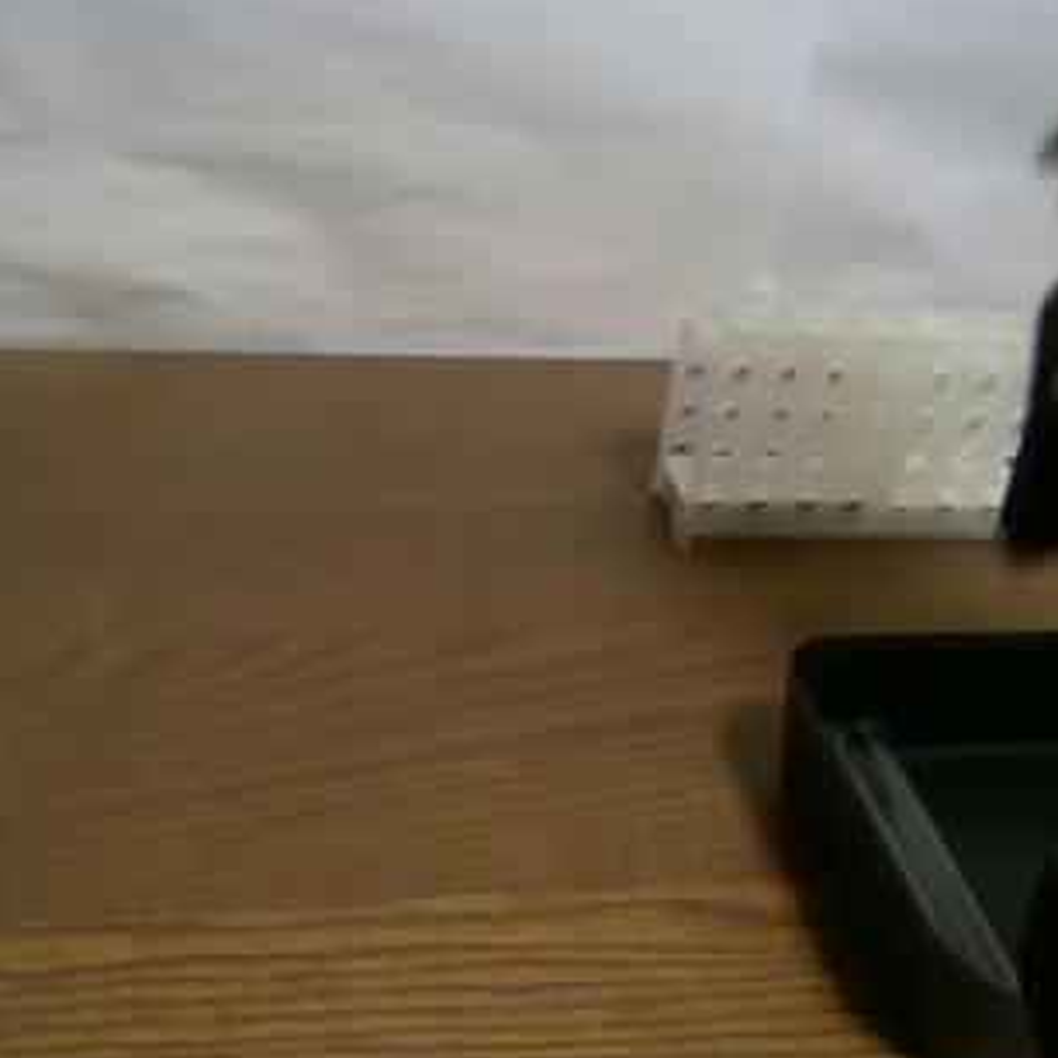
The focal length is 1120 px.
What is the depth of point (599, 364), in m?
0.649
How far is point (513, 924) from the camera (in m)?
0.306
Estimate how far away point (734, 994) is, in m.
0.292
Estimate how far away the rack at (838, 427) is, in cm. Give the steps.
Real size: about 10.3 cm
Edges: (834, 536), (847, 304)
Apparent size = sqrt((847 - 834)^2 + (536 - 304)^2) = 232 px
Depth = focal length * real size / apparent size = 1120 * 10.3 / 232 = 49.7 cm
